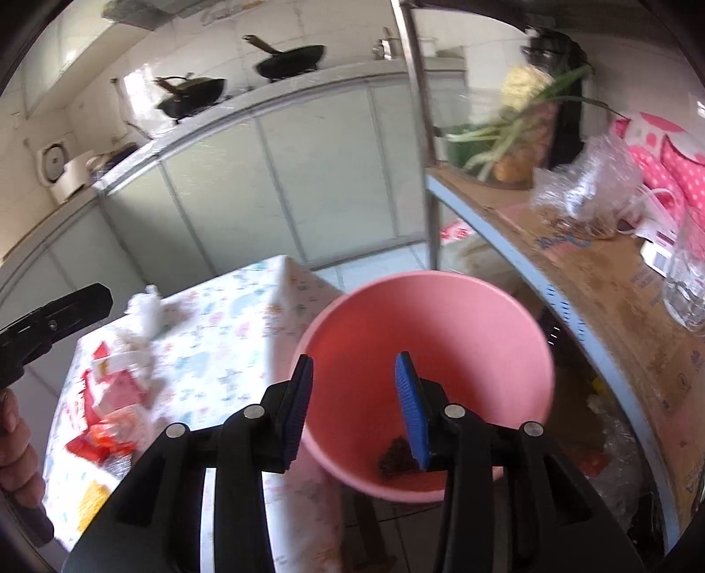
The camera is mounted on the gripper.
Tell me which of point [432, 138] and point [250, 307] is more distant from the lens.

point [432, 138]

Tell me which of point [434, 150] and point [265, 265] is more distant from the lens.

point [434, 150]

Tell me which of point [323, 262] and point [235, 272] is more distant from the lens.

point [323, 262]

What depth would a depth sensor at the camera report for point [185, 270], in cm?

103.7 cm

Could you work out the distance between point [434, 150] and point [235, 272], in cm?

41.9 cm

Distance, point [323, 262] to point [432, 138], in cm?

77.5 cm

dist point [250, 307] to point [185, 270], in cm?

95.4 cm

